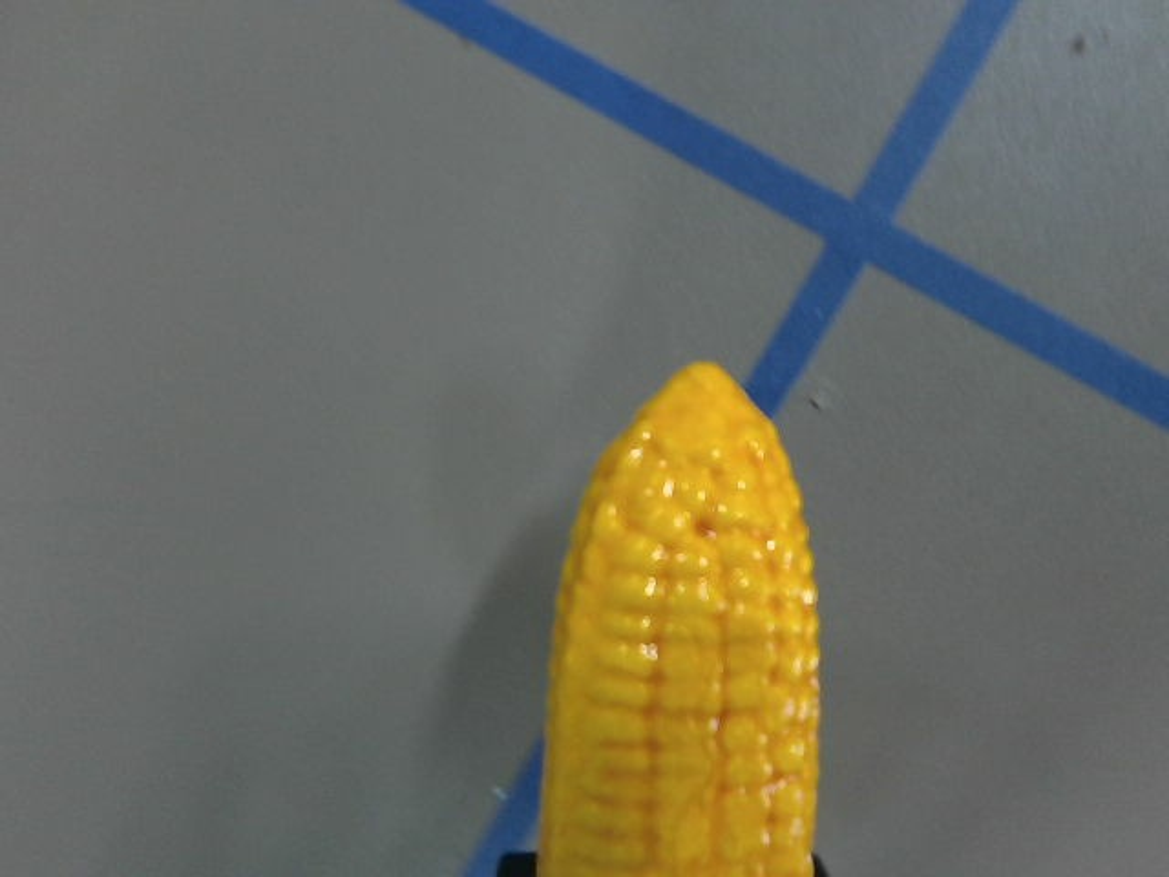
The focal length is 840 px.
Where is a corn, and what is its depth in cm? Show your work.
Location: (684, 702)
Endpoints: (557, 616), (817, 631)
Apparent size = √((817 - 557)² + (631 - 616)²) = 260 px
True size ≈ 3.9 cm
Distance from the camera = focal length · true size / apparent size = 840 · 3.9 / 260 = 12.6 cm
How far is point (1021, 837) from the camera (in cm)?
19.8
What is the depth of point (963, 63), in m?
0.19
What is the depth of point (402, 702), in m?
0.21
